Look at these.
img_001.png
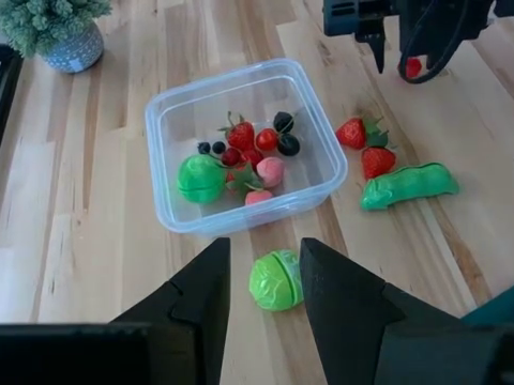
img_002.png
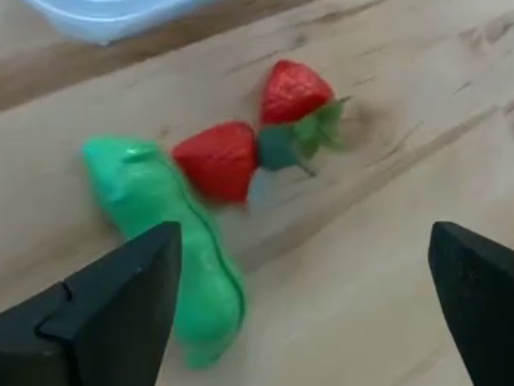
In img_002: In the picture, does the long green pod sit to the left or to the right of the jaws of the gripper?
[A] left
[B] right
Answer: A
